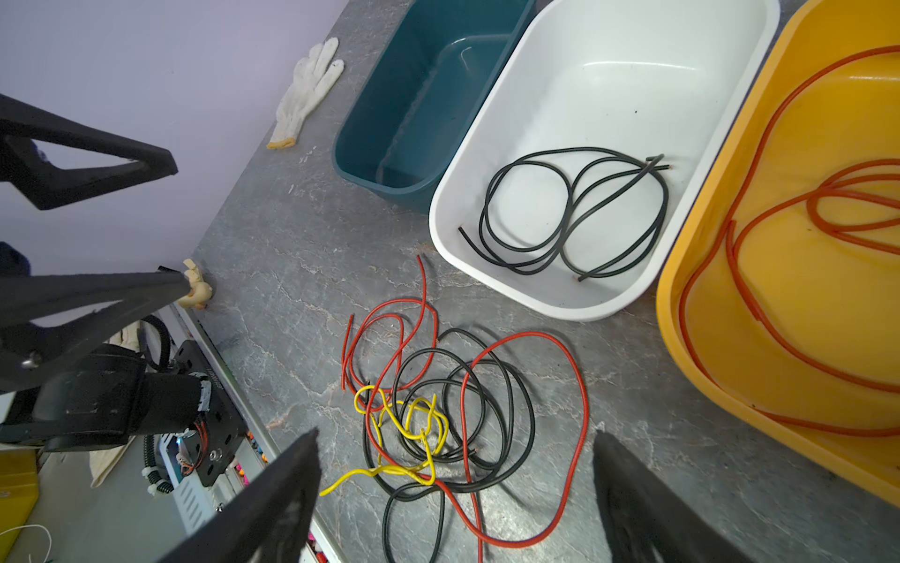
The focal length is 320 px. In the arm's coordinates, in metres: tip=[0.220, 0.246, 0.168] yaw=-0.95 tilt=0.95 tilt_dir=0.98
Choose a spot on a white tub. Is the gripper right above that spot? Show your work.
White tub: at (629, 77)
Going straight down, the gripper lands at: (548, 427)
Offset right in the picture ≈ 0.102 m
Offset up in the picture ≈ 0.264 m
Picture right, in the arm's axes = (cos(yaw), sin(yaw)) = (cos(-0.95), sin(-0.95)) = (0.582, -0.813)
Picture up, in the arm's axes = (-sin(yaw), cos(yaw)) = (0.813, 0.582)
Move = offset right * picture right + offset up * picture up = 0.102 * (0.582, -0.813) + 0.264 * (0.813, 0.582) = (0.274, 0.071) m
New position = tip + move = (0.220, 0.246) + (0.274, 0.071) = (0.494, 0.317) m
Length of the move = sqrt(0.274^2 + 0.071^2) = 0.283 m
Lined up (within 0.02 m)? 0.283 >= 0.02, so no
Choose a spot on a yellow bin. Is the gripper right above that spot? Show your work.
Yellow bin: at (813, 388)
Going straight down, the gripper lands at: (548, 427)
Offset right in the picture ≈ 0.146 m
Offset up in the picture ≈ 0.020 m
Picture right, in the arm's axes = (cos(yaw), sin(yaw)) = (cos(-0.95), sin(-0.95)) = (0.582, -0.813)
Picture up, in the arm's axes = (-sin(yaw), cos(yaw)) = (0.813, 0.582)
Move = offset right * picture right + offset up * picture up = 0.146 * (0.582, -0.813) + 0.020 * (0.813, 0.582) = (0.101, -0.107) m
New position = tip + move = (0.220, 0.246) + (0.101, -0.107) = (0.321, 0.139) m
Length of the move = sqrt(0.101^2 + (-0.107)^2) = 0.147 m
Lined up (within 0.02 m)? 0.147 >= 0.02, so no
